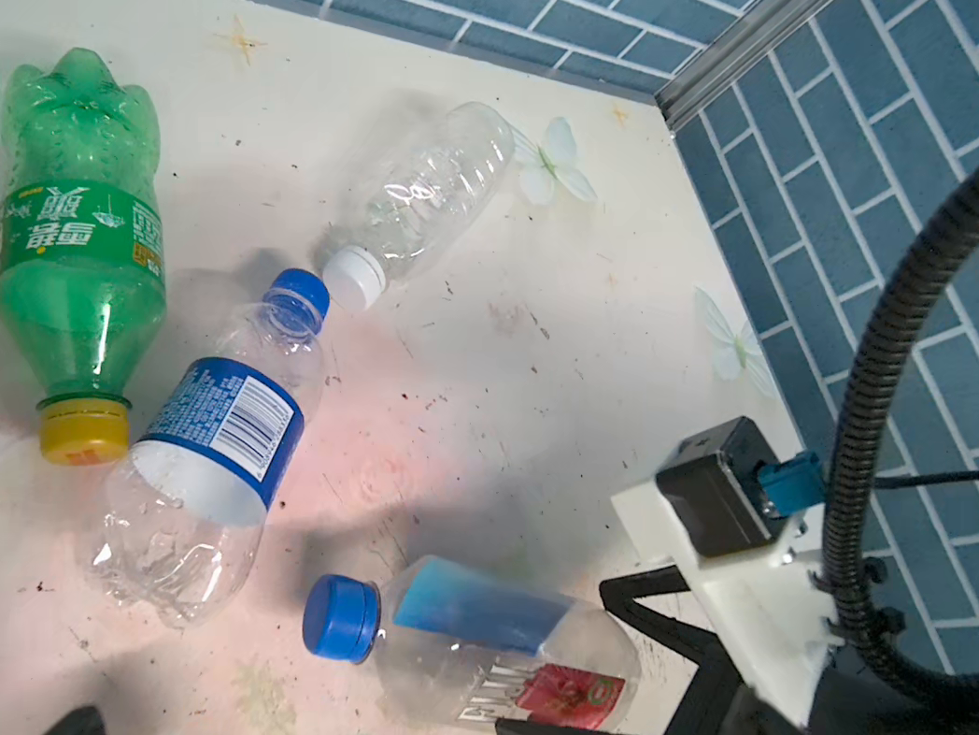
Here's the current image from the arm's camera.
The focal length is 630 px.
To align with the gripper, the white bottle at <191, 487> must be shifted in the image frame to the right.
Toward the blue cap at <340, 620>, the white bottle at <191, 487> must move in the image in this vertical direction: down.
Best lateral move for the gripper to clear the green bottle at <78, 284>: right.
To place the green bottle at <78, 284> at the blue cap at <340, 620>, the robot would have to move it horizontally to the right in the image.
